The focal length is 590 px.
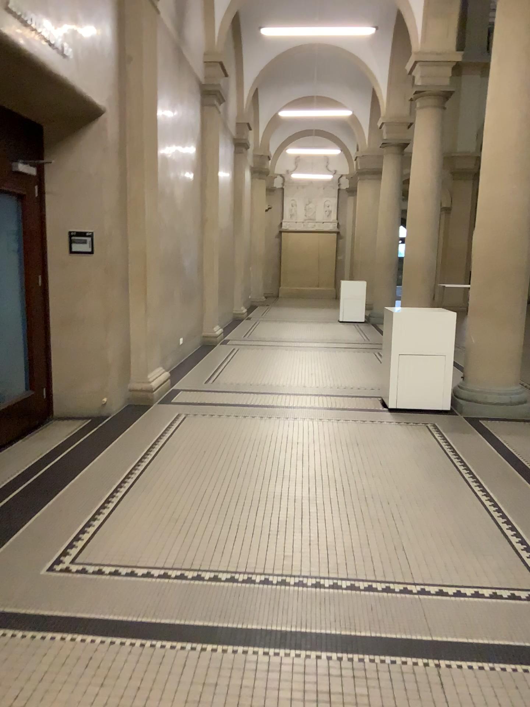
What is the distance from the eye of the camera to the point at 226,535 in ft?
10.3

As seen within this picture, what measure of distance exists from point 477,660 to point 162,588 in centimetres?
133

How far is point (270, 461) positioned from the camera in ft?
14.1

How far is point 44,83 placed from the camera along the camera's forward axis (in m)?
4.07

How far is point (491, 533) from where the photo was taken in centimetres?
324

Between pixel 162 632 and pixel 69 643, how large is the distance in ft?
1.17

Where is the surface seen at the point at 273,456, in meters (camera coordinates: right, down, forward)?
(0.05, 0.79, 4.43)

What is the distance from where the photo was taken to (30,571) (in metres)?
2.75

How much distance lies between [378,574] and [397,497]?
963 mm

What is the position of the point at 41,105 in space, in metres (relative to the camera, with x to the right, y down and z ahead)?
(-1.71, -1.87, 4.45)

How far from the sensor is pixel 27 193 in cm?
478

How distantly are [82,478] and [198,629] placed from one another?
1.88 metres

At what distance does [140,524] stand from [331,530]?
1.06m

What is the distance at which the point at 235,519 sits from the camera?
3.35 metres

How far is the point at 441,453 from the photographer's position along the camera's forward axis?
452 centimetres

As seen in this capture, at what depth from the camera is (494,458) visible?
439 centimetres

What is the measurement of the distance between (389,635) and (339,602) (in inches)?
10.9

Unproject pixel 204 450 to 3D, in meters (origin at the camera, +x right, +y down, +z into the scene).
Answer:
(-0.48, 0.76, 4.52)
